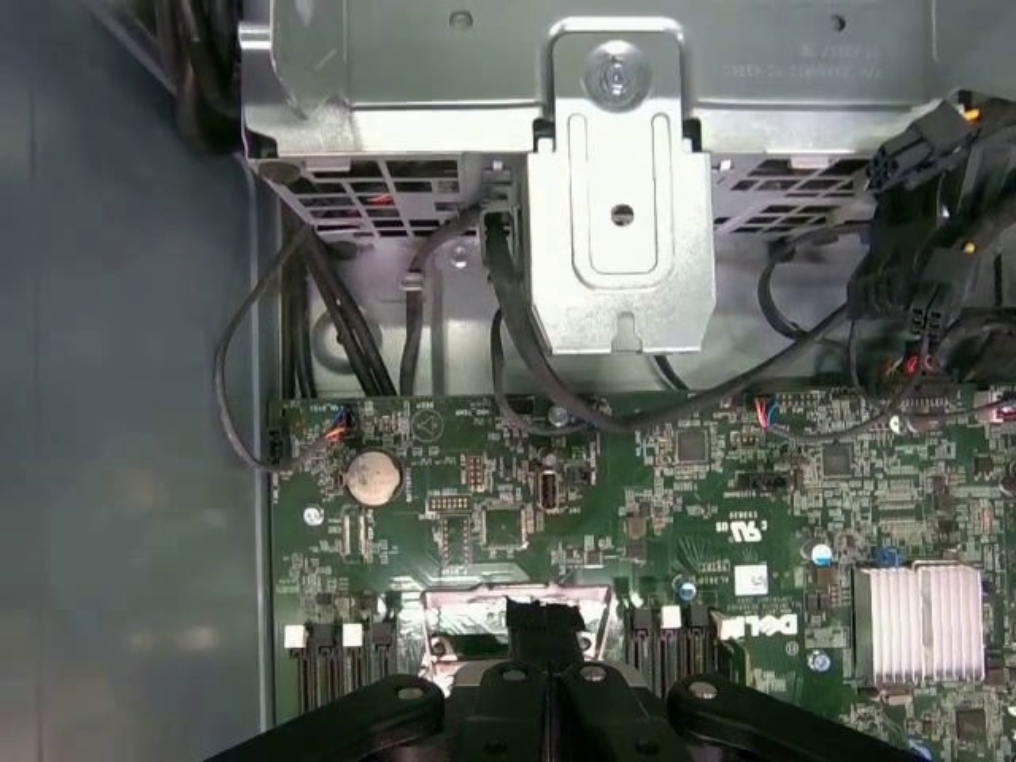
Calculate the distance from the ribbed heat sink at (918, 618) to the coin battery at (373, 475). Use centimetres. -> About 21.8 centimetres.
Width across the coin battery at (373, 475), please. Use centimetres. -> About 2.2 centimetres.
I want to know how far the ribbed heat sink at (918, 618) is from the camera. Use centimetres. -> About 24.2 centimetres.
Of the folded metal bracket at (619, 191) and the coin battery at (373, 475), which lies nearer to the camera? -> The folded metal bracket.
